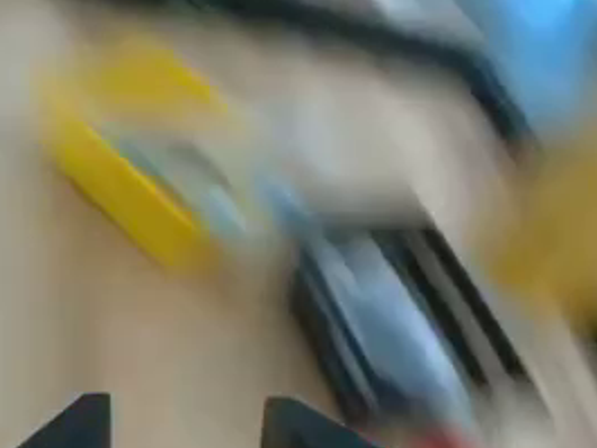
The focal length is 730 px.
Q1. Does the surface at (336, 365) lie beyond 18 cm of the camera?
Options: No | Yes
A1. Yes

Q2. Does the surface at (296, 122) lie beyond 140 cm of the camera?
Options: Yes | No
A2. No

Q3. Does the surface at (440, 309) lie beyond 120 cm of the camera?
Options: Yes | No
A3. No

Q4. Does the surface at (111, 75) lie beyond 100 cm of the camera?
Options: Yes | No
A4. No

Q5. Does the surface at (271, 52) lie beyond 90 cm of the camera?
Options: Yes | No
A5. No

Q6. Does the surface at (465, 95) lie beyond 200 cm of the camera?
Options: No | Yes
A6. No

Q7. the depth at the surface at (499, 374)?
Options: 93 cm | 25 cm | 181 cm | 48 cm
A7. 48 cm

